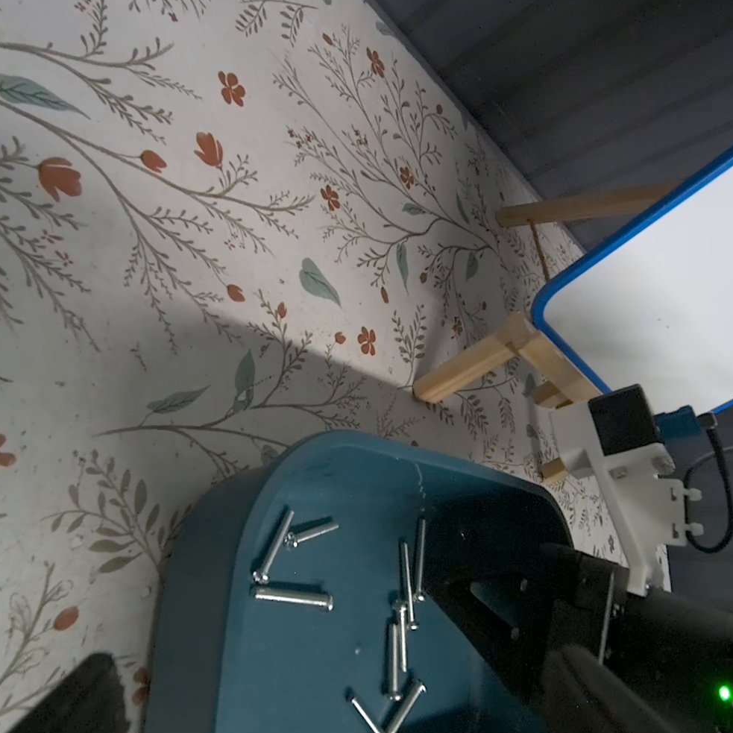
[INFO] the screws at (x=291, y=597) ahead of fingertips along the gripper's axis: 3.7 inches
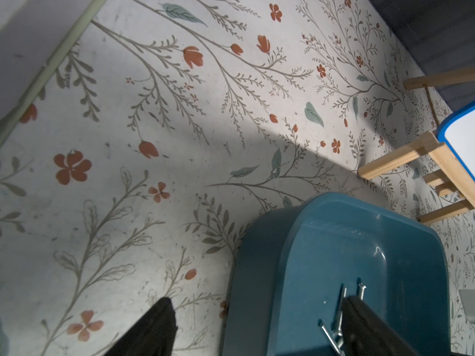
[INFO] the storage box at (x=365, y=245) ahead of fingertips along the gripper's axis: 5.1 inches
